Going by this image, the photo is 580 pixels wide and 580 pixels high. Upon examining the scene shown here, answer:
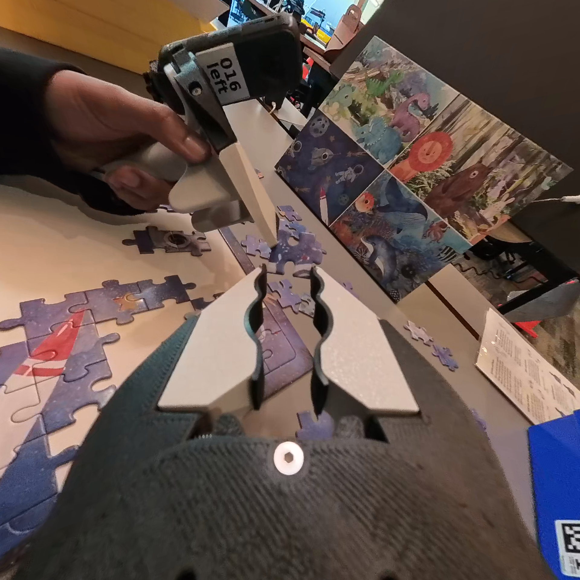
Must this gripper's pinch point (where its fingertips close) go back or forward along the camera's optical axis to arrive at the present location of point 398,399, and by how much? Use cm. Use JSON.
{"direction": "back", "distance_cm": 8.7}

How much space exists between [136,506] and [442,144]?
1.328 ft

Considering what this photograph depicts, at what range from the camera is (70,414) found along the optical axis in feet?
0.419

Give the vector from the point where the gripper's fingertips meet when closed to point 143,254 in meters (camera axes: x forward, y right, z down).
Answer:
(0.053, -0.124, -0.016)

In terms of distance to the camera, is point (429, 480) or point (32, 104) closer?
point (429, 480)

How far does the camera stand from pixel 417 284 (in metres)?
0.322

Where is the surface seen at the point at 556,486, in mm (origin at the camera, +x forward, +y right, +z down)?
(228, 249, 184)

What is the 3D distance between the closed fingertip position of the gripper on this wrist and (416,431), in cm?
11.0

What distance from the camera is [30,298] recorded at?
151 mm

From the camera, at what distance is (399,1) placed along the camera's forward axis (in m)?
0.349

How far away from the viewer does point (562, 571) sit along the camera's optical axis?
0.602 ft

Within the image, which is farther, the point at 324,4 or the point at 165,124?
the point at 324,4

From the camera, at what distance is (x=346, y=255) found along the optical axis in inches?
14.06

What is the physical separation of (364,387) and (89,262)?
8.26 inches

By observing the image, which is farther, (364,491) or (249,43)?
(249,43)

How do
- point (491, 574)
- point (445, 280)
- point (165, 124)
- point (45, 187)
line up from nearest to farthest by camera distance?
point (491, 574) < point (165, 124) < point (45, 187) < point (445, 280)

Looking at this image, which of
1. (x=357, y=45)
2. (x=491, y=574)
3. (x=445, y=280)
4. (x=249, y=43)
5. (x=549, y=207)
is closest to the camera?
(x=491, y=574)

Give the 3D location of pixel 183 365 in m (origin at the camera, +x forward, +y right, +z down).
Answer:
(0.074, -0.032, 0.023)

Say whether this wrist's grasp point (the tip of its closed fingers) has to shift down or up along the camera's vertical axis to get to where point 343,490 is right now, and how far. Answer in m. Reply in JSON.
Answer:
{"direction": "down", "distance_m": 0.052}

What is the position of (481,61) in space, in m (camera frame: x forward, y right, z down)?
(0.299, 0.236, -0.281)

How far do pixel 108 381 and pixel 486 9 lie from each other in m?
0.552

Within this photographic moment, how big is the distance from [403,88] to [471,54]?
8.4cm

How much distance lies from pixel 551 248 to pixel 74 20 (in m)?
0.677

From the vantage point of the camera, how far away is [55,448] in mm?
119

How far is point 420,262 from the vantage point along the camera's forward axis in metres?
0.319

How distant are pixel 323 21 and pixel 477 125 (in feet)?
21.567

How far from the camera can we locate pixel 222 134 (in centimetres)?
14.6
